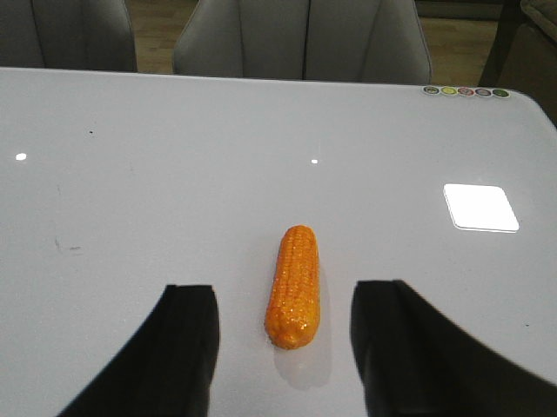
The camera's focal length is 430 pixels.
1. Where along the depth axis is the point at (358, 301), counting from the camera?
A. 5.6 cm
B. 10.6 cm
B.
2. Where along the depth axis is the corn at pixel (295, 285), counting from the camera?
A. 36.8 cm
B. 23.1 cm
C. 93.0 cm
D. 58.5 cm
A.
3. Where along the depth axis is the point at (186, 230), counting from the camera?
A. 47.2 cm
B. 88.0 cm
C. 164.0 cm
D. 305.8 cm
A.
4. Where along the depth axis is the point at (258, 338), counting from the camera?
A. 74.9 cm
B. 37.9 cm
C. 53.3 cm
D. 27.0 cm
B.
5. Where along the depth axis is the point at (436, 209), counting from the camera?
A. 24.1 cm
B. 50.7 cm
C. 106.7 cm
B.
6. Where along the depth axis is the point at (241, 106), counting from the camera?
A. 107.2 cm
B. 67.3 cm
B.
